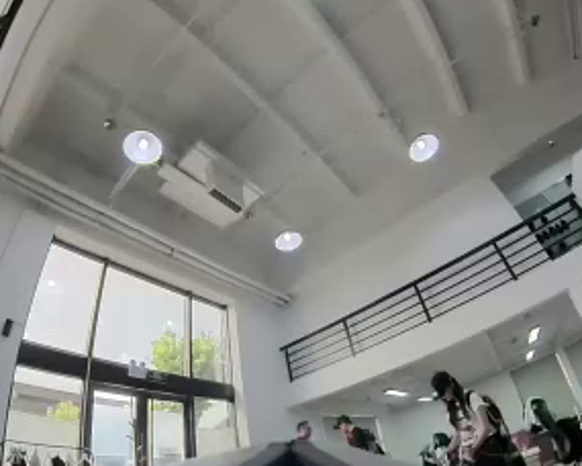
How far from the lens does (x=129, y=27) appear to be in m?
3.601

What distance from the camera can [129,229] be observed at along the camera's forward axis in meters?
4.388

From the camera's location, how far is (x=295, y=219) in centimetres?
656.0

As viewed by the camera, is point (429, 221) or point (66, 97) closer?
point (66, 97)

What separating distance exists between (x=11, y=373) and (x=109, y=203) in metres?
2.742

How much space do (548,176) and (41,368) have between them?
9.422m

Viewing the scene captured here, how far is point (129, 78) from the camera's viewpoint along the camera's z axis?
4.023 meters

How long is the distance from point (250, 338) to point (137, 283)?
2270mm

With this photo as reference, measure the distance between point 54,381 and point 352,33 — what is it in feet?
20.375

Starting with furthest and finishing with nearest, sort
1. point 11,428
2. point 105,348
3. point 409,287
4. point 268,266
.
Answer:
1. point 268,266
2. point 409,287
3. point 105,348
4. point 11,428

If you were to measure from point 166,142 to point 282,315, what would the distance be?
4.204 m

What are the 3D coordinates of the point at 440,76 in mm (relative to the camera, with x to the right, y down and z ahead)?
(2545, -2790, 4977)

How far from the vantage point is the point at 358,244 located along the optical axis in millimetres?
6218

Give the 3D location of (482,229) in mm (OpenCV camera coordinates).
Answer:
(3189, -147, 4730)

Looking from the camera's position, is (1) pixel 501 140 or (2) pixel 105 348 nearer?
(2) pixel 105 348

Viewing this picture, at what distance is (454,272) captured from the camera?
4.696 m

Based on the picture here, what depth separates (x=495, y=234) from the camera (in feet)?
14.979

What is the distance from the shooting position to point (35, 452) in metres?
2.005

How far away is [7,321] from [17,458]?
146.3 centimetres

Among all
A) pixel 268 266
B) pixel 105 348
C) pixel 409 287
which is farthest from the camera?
pixel 268 266

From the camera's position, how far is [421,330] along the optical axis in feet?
14.585

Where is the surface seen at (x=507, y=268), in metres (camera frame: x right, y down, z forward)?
(3.324, 0.433, 4.178)

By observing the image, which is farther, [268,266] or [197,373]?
[268,266]
